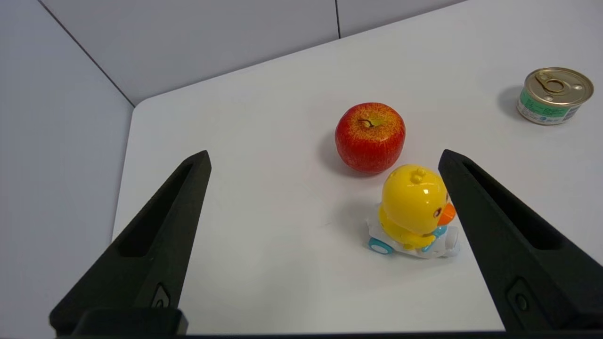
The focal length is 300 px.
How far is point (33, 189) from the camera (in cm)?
31.3
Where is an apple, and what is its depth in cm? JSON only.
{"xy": [371, 128], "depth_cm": 33.5}
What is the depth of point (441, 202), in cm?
23.2
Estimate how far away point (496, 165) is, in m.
0.356
